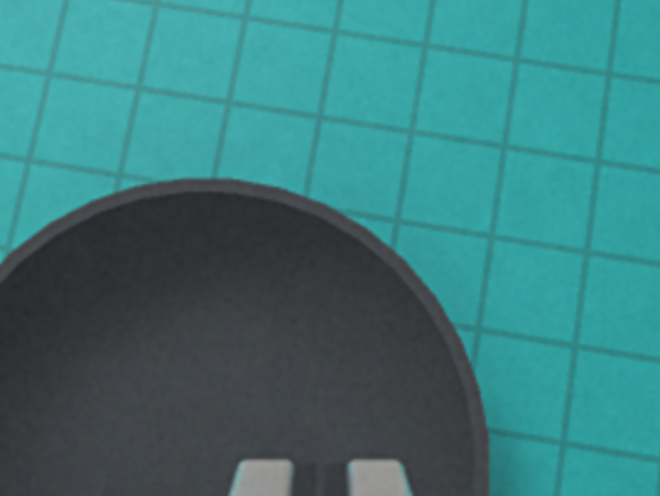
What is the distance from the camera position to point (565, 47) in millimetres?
282

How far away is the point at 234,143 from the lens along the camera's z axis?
0.906 ft

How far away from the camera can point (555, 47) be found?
28.2cm

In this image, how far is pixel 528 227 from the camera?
27.2 centimetres

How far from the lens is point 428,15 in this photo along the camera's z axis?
284mm

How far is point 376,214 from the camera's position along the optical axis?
0.894 ft

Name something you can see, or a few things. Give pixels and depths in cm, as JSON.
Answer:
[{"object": "bowl", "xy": [153, 421], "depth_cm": 25.7}]

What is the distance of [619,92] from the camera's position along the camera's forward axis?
0.280 m
